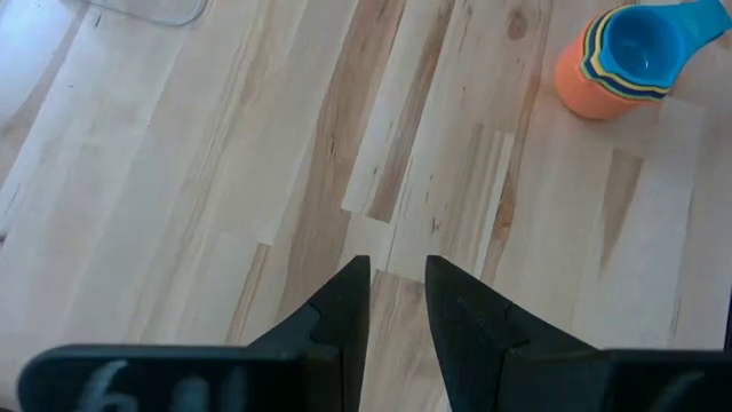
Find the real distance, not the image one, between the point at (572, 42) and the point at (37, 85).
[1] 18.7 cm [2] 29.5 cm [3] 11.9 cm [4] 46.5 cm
4
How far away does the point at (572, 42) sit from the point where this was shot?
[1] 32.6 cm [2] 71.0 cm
1
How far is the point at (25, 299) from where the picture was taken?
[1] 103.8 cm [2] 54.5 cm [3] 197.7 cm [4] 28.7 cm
4
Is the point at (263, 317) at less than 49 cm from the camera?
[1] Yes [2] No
1
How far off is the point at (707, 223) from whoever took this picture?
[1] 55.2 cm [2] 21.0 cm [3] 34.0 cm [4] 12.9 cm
3
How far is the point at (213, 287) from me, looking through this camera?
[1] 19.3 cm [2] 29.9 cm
2
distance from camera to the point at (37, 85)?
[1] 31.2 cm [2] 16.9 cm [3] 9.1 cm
1
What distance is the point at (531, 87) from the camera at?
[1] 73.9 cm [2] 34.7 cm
2
